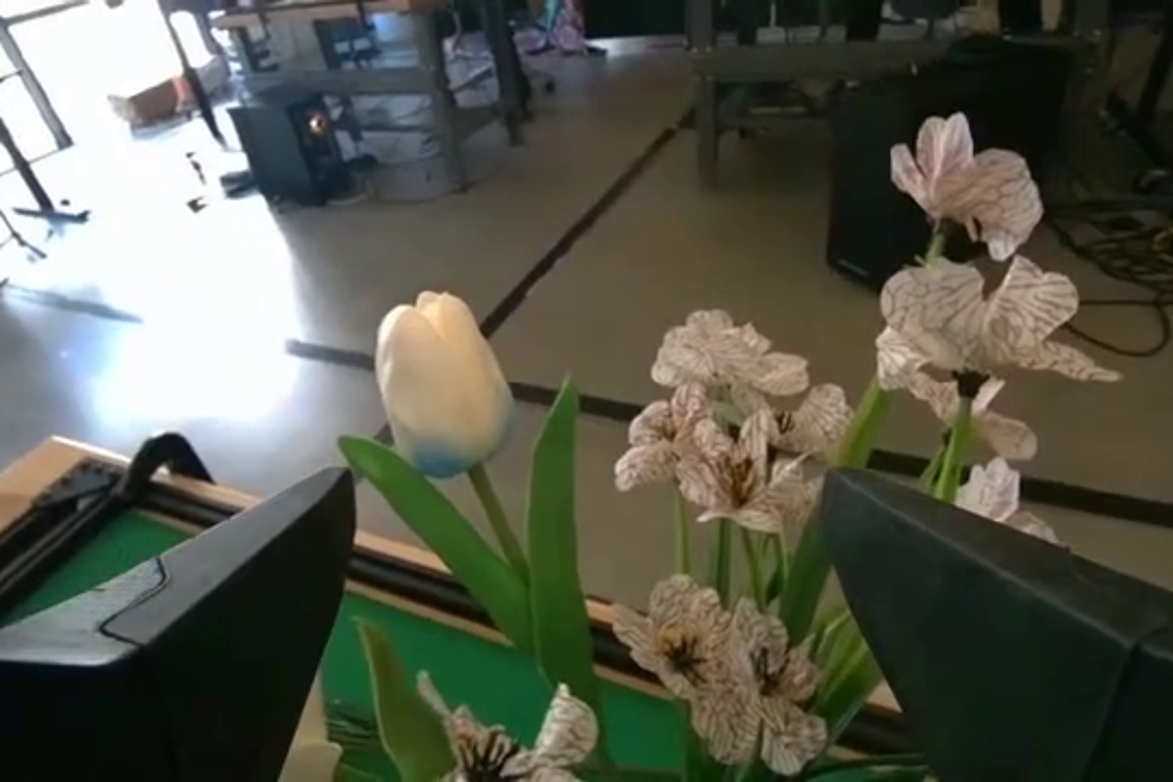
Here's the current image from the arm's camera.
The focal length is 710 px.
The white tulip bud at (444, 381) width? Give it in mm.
30mm
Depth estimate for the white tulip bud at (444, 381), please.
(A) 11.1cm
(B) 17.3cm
B
